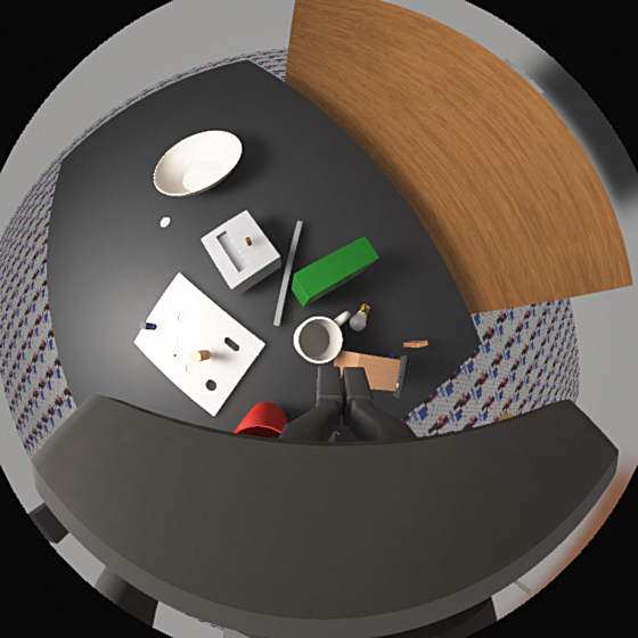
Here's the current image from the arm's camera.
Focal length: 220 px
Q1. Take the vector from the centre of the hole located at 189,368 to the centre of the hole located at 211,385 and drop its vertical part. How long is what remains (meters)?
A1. 0.050 m

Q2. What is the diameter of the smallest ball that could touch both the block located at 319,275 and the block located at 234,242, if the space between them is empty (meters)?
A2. 0.045 m

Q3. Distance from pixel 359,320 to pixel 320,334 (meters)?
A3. 0.073 m

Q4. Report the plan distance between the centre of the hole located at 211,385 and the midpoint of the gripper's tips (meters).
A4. 0.171 m

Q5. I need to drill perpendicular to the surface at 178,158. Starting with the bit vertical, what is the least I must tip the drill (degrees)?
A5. 48 degrees

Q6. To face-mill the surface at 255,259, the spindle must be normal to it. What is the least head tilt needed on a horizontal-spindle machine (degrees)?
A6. 90 degrees

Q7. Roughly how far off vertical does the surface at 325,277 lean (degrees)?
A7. 90 degrees

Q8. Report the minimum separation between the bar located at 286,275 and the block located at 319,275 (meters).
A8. 0.008 m

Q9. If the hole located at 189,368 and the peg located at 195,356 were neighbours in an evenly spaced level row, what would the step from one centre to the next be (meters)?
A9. 0.043 m

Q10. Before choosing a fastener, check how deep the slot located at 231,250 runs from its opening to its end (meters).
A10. 0.010 m

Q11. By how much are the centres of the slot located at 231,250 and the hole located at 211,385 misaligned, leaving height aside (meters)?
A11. 0.231 m

